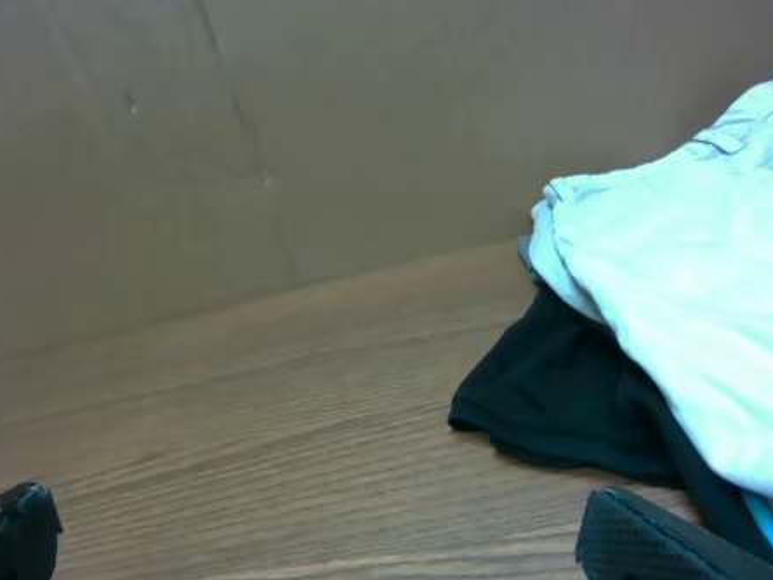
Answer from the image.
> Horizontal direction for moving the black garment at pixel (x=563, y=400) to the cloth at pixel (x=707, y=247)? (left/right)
Right.
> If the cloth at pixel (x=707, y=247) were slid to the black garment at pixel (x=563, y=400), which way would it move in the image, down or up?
Down.
